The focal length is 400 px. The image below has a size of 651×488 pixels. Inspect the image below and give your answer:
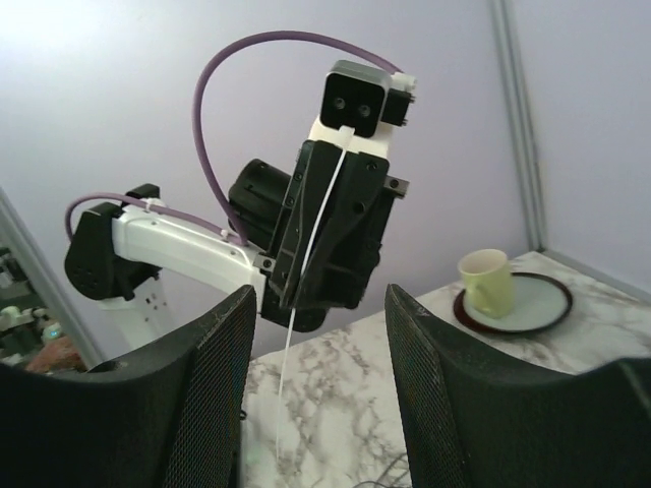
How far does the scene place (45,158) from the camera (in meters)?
0.70

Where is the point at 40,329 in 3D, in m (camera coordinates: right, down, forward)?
(-0.815, 0.238, 1.120)

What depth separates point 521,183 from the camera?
35.58 inches

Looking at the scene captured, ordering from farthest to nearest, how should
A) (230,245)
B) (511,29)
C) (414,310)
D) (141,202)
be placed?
1. (511,29)
2. (141,202)
3. (230,245)
4. (414,310)

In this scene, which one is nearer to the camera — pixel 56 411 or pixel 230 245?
pixel 56 411

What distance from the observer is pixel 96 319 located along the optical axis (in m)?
0.80

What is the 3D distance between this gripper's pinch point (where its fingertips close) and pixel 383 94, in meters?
0.17

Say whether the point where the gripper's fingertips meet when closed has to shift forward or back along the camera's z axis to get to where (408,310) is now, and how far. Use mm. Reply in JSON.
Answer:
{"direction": "back", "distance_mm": 34}

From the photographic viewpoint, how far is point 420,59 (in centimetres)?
78.5

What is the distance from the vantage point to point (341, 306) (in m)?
0.26

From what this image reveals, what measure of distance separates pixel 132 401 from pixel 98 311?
34.08 inches

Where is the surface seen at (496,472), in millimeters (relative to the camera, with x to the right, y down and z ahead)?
(26, 35, 61)

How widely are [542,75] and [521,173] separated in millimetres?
208

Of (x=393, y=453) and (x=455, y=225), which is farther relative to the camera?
(x=455, y=225)

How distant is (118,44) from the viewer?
0.67 m

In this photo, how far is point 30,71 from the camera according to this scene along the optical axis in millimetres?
660

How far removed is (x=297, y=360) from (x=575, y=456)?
81.2 centimetres

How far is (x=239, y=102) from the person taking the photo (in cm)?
73.5

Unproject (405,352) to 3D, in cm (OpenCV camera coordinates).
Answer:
(2.3, 3.1, 11.6)

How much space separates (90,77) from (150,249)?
0.46 m

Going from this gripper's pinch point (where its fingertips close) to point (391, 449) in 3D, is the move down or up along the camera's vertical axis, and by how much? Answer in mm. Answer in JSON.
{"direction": "down", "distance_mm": 265}

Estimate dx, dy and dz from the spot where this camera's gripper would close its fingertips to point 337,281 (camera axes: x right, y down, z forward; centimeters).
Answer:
(1.2, 0.4, 10.8)

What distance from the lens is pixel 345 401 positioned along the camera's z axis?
667 millimetres

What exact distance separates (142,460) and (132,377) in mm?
14

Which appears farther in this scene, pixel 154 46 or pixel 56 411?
pixel 154 46

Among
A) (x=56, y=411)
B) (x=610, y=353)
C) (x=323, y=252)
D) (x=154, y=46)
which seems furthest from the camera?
(x=154, y=46)

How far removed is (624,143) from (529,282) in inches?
11.09
